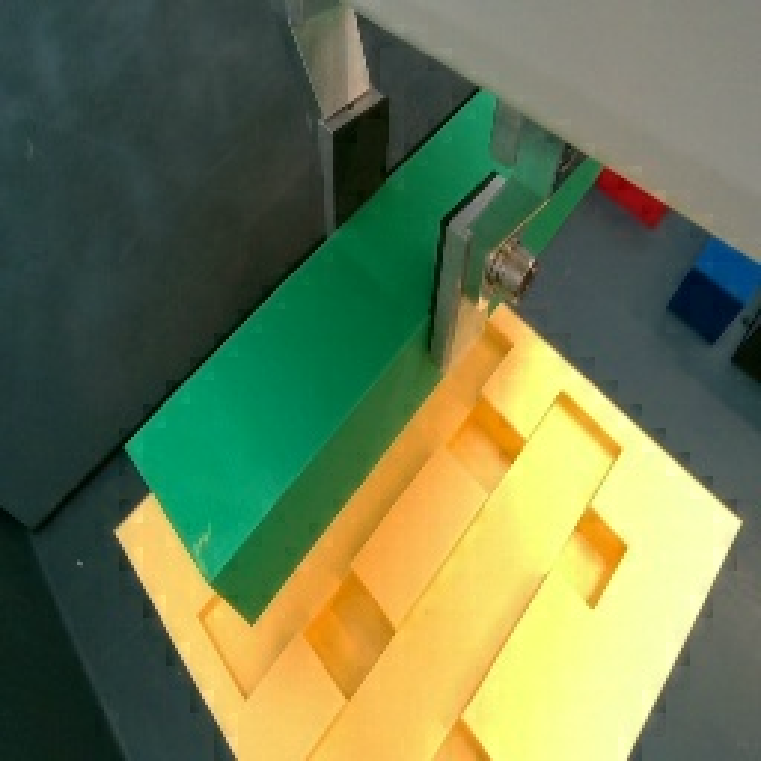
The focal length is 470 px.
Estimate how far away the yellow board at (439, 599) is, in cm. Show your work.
Physical span ≈ 24.8 cm
Edge pixels: (218, 718), (679, 470)
Span in the image = √((679 − 218)² + (718 − 470)²) = 523 px
Distance = focal length × physical span / span in the image = 470 × 24.8 / 523 = 22.3 cm
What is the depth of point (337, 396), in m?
0.119
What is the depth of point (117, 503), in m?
0.309
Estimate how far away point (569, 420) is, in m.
0.266
